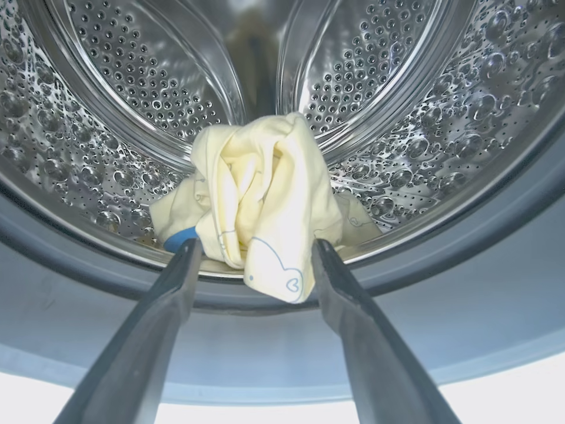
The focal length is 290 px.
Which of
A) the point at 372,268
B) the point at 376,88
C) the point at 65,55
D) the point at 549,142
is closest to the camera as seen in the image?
the point at 549,142

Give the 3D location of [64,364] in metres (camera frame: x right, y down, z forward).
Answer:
(-0.104, 0.074, 0.129)

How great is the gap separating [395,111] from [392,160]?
8.3 cm

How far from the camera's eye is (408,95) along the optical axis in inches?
16.06

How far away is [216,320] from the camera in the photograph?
19.1cm

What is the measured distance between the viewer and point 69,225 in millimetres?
175

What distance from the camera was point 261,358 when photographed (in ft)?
0.57

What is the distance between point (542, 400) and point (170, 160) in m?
0.46

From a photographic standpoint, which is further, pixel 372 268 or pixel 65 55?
pixel 65 55

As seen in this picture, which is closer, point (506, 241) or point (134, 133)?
point (506, 241)

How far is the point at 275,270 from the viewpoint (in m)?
0.20

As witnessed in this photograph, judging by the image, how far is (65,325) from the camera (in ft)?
0.46

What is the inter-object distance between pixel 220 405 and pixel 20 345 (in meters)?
0.11

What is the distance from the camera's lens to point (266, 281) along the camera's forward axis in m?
0.20

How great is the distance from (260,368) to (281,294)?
0.05 meters

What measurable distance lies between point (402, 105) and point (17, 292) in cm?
45.4

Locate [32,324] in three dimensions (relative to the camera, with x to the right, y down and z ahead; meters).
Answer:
(-0.119, 0.054, 0.127)

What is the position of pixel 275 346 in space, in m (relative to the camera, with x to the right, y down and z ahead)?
(-0.004, 0.083, 0.179)

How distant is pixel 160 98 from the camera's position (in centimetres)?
38.8

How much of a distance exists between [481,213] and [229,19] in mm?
337

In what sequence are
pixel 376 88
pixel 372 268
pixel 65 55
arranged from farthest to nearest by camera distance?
pixel 376 88 → pixel 65 55 → pixel 372 268

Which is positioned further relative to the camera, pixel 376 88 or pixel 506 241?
pixel 376 88

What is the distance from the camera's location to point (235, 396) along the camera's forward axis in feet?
0.54
